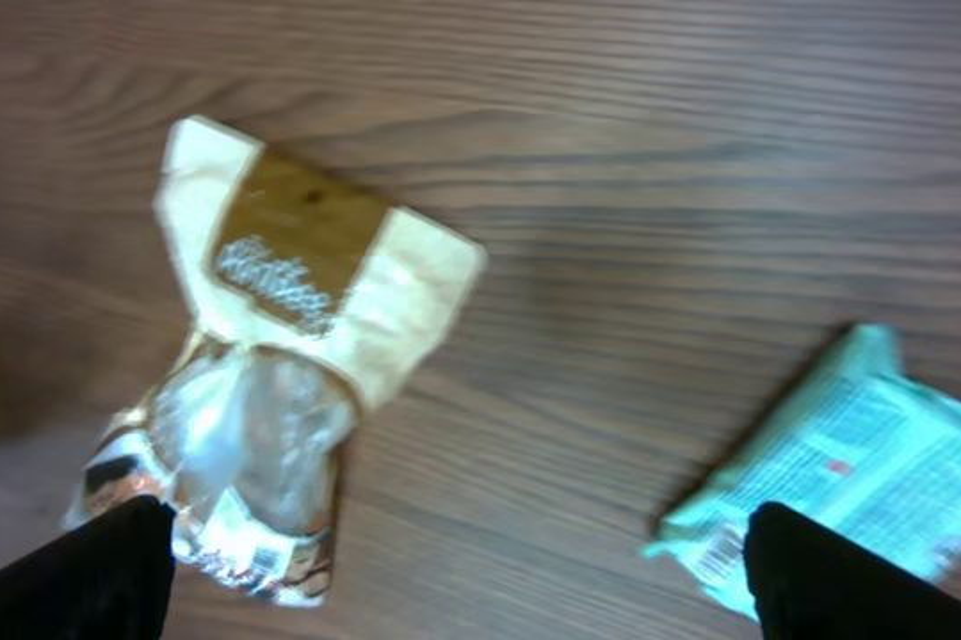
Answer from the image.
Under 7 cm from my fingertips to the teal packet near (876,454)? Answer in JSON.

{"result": false}

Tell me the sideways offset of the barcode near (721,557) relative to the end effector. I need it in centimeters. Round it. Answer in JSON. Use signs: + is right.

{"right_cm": 10}

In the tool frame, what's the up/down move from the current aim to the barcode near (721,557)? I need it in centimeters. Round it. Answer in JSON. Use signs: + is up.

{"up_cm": -11}

